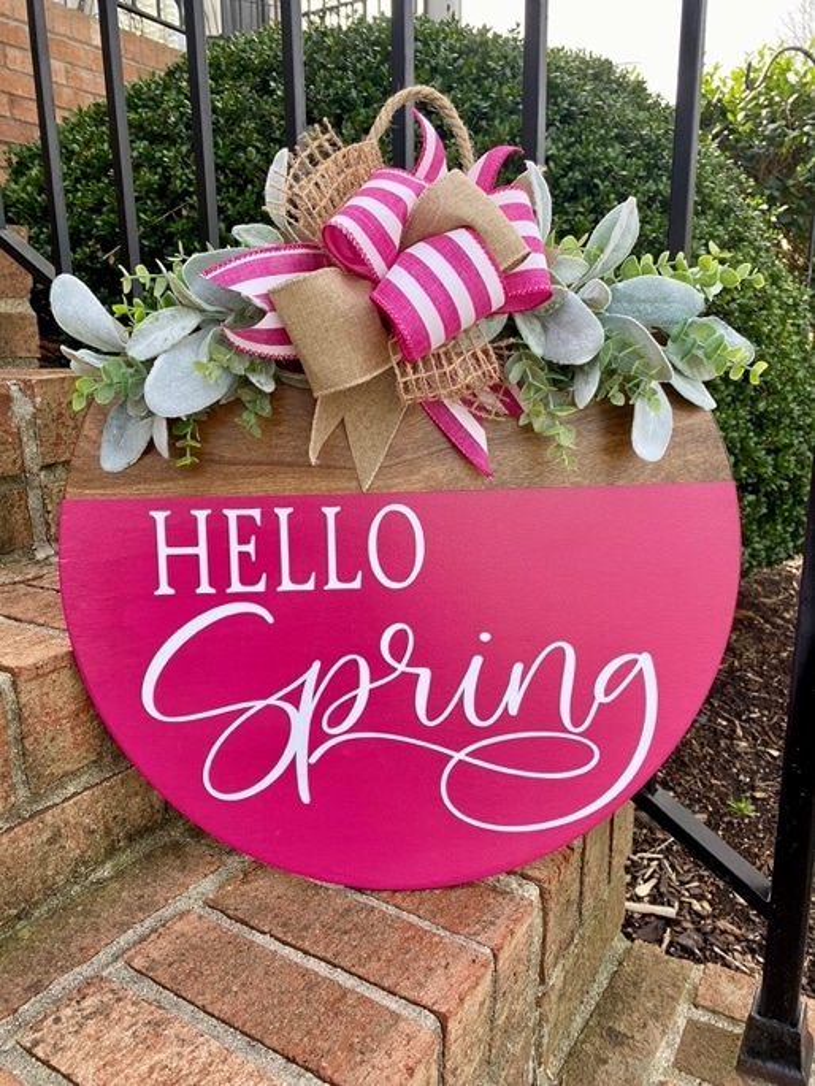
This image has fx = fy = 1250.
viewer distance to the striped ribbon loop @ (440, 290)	76.0cm
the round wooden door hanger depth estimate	85.5cm
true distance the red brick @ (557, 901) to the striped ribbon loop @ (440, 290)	44.8cm
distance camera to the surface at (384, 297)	75.3cm
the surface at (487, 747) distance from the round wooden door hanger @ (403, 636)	9.7cm
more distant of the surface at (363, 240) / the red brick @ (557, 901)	the red brick @ (557, 901)
